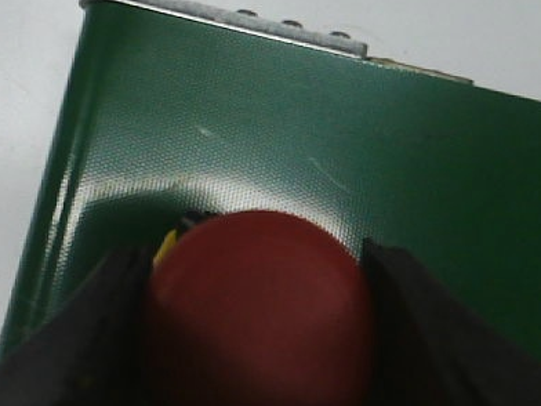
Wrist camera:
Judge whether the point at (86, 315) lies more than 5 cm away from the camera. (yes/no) yes
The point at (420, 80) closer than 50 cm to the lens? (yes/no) yes
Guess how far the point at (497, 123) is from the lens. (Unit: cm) Somewhere near 19.5 cm.
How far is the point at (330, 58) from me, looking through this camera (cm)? Around 18.8 cm.
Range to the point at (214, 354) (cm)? About 10.7 cm from the camera.
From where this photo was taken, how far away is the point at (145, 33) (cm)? That's 18.0 cm.
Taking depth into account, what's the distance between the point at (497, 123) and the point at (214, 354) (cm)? Around 12.3 cm.
